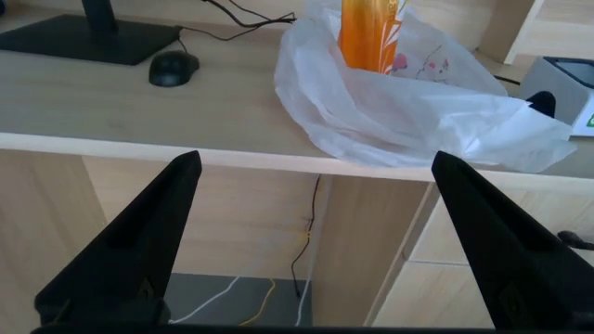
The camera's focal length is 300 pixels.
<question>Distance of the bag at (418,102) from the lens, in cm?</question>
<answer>about 21.7 cm</answer>
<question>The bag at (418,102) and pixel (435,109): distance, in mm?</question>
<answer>about 13 mm</answer>
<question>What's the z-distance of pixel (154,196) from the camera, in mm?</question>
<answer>about 100 mm</answer>
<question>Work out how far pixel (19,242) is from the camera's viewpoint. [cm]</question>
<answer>about 72.5 cm</answer>
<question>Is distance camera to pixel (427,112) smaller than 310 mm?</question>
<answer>yes</answer>
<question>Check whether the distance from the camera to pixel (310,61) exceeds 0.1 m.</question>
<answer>yes</answer>
